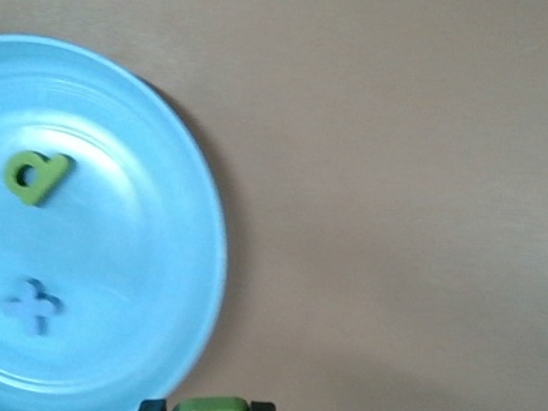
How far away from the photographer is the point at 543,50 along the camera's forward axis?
0.27m

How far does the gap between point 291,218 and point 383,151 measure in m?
0.06

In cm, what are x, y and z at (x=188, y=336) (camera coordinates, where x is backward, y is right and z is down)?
(-26.2, -4.2, 6.4)

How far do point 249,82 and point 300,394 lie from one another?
16.2 centimetres

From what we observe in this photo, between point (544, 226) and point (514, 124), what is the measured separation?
51mm

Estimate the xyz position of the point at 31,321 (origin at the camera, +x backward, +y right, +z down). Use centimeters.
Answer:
(-27.6, -12.7, 6.1)

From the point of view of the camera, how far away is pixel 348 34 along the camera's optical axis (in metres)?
0.27

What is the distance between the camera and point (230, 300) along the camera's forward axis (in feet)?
0.92

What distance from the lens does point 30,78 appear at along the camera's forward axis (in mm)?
265

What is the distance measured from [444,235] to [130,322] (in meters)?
0.16

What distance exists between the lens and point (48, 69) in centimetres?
26.3

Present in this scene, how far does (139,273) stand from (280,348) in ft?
0.27

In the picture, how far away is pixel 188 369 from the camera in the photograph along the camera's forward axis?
0.844ft

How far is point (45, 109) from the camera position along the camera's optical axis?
26.9 centimetres

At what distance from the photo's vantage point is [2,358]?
281 mm

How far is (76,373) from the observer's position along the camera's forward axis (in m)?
0.28

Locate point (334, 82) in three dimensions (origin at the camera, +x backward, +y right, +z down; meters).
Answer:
(-0.270, 0.028, -0.058)

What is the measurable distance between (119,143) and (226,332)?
11.1 centimetres
